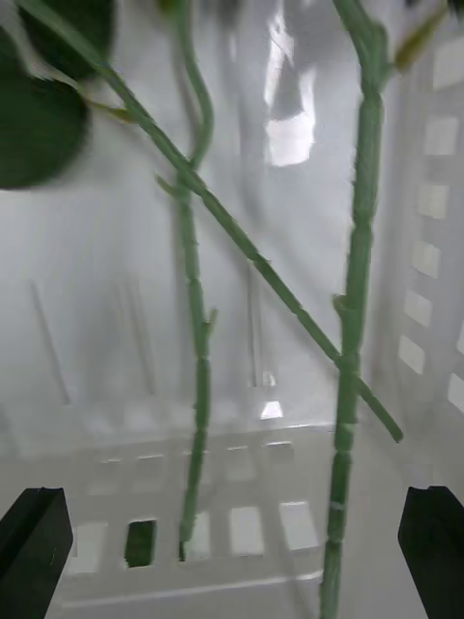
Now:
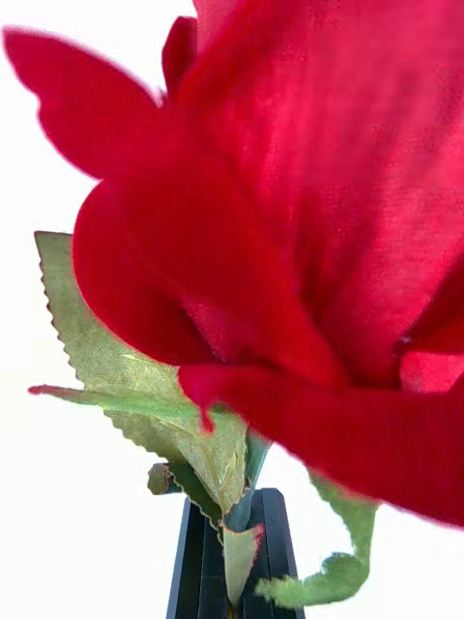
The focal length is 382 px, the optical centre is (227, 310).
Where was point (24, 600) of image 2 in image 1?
out of view
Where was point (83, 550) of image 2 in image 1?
out of view
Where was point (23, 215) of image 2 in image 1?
out of view
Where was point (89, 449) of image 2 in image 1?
out of view
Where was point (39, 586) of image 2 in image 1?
out of view
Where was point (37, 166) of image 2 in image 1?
out of view
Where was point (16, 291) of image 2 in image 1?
out of view
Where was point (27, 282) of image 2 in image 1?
out of view
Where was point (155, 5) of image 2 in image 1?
out of view
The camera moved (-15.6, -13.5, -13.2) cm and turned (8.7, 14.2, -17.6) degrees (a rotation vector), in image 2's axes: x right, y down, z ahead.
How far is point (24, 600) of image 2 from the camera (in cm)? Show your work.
In image 1: out of view, so can't triangulate
Estimated depth ≈ 29.5 cm
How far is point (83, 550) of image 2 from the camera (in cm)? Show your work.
In image 1: out of view, so can't triangulate
Estimated depth ≈ 29.2 cm
